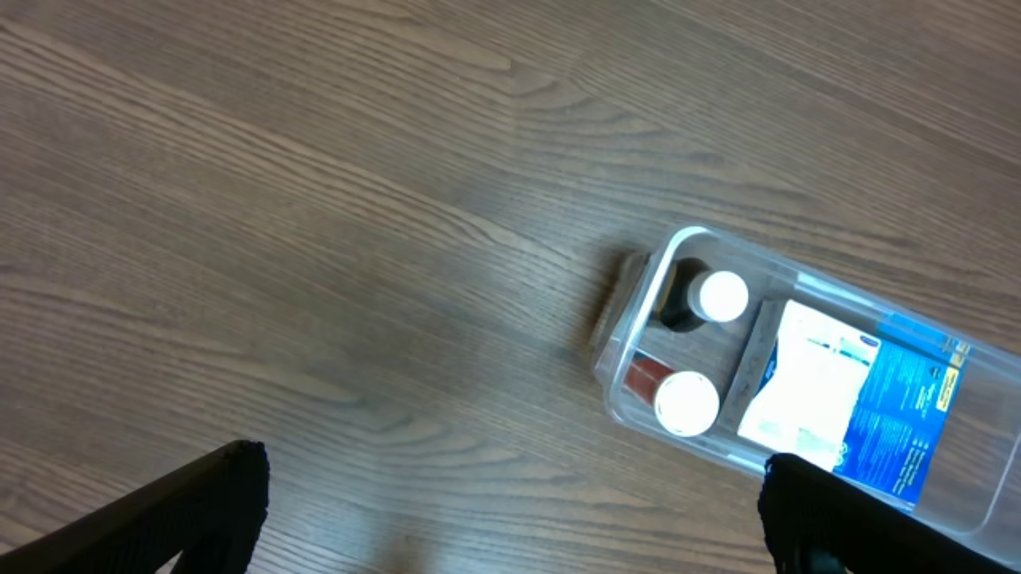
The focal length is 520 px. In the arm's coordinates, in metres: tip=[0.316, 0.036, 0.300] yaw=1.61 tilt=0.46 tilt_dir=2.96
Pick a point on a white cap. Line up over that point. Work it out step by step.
White cap: at (686, 401)
Going straight down, the gripper lands at: (468, 327)
Gap right in the image ≈ 0.111 m
Gap up in the image ≈ -0.026 m
Image right, in the arm's axes = (cos(yaw), sin(yaw)) = (cos(1.61), sin(1.61)) = (-0.039, 0.999)
Image up, in the arm's axes = (-sin(yaw), cos(yaw)) = (-0.999, -0.039)
Move = gap right × image right + gap up × image up = 0.111 × (-0.039, 0.999) + (-0.026) × (-0.999, -0.039) = (0.022, 0.112) m
Target = tip + move = (0.316, 0.036) + (0.022, 0.112) = (0.338, 0.148) m
Distance to move = √(0.022² + 0.112²) = 0.114 m
Lined up before the move (within 0.02 m)? 0.114 ≥ 0.02, so no
